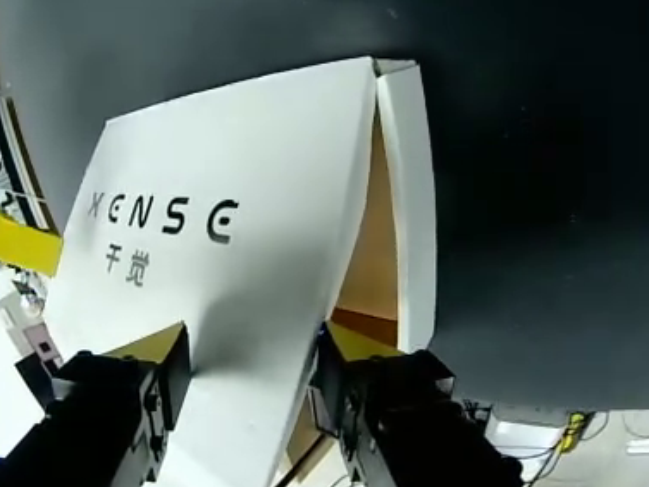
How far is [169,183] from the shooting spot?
14.8 cm

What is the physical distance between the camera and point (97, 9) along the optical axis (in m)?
0.220

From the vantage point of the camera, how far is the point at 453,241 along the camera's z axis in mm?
163

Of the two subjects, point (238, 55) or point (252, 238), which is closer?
point (252, 238)

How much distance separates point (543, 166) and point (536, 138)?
11mm

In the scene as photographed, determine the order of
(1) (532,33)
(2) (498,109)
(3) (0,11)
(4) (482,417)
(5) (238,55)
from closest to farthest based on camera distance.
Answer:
(1) (532,33)
(2) (498,109)
(5) (238,55)
(3) (0,11)
(4) (482,417)

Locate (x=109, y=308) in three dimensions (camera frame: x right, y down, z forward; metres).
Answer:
(-0.103, 0.035, 0.153)

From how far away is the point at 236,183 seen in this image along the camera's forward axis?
0.126 m

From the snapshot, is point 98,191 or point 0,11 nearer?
point 98,191

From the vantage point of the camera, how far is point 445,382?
0.078m

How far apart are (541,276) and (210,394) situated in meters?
0.146

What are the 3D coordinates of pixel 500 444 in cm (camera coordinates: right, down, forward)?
(50.1, 55.3, 79.8)

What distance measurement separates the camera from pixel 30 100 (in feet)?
1.343

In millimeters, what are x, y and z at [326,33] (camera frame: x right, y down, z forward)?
(4, -95, 146)

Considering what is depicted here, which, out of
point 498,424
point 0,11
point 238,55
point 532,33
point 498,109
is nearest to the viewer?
point 532,33

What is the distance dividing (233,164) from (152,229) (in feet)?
0.167

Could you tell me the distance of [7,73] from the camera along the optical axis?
44.6 centimetres

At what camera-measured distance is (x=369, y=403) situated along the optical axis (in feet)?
0.246

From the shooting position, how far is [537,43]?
10.3cm

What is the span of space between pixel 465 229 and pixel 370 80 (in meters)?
0.081

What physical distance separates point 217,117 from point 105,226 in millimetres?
91

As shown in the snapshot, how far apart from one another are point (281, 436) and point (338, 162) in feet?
0.285

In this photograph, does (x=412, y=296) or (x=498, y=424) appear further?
(x=498, y=424)
